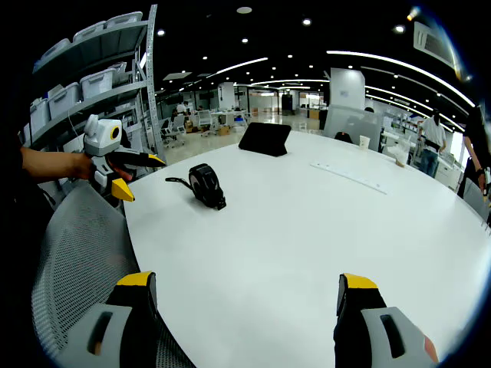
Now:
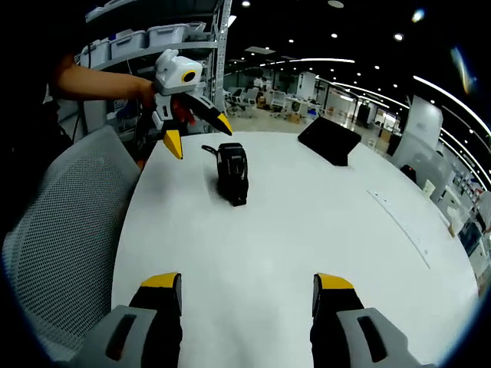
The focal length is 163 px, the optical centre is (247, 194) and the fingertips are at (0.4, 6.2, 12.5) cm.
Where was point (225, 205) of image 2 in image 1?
[211, 212]
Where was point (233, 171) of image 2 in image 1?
[209, 184]
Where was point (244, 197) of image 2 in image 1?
[223, 201]
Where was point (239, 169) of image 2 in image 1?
[214, 181]
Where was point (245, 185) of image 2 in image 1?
[220, 192]
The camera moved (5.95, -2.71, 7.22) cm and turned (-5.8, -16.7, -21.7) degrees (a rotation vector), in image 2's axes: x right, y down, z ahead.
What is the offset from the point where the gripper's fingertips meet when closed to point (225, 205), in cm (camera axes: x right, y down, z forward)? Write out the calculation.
Same point in image 1: (211, 212)
Lens distortion: small
Corrected for the turn = (211, 212) rotated by (5.8, 16.7, 21.7) degrees = (257, 190)
Parallax in x = 257 - 225 = 32 px
Pixels from centre = 257 - 247 = 10 px
Depth = (focal length * move right - pixels from centre * move ahead) / parallax = (163 * 5.95 - 10 * 7.22) / 32 = (969.85 - 72.2) / 32 = 897.65 / 32 = 28.1 cm
Right of the camera = (x - centre x) * depth / focal length = (225 - 247) * 28.1 / 163 = -3.8 cm
Down from the camera = (y - centre y) * depth / focal length = (205 - 194) * 28.1 / 163 = 1.9 cm
Offset = (right, down, depth) - fingertips = (-3.8, 1.9, 28.1) - (0.4, 6.2, 12.5) = (-4.2, -4.3, 15.6) cm
Between the fingers? no
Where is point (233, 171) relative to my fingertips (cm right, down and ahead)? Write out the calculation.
Same point in image 1: (209, 184)
Lens distortion: small
Corrected for the turn = (209, 184) rotated by (5.8, 16.7, 21.7) degrees = (265, 163)
Parallax in x = 265 - 233 = 32 px
Pixels from centre = 265 - 247 = 18 px
Depth = (focal length * move right - pixels from centre * move ahead) / parallax = (163 * 5.95 - 18 * 7.22) / 32 = (969.85 - 129.96) / 32 = 839.89 / 32 = 26.2 cm
Right of the camera = (x - centre x) * depth / focal length = (233 - 247) * 26.2 / 163 = -2.3 cm
Down from the camera = (y - centre y) * depth / focal length = (171 - 194) * 26.2 / 163 = -3.7 cm
Offset = (right, down, depth) - fingertips = (-2.3, -3.7, 26.2) - (0.4, 6.2, 12.5) = (-2.7, -9.9, 13.7) cm
Between the fingers? no
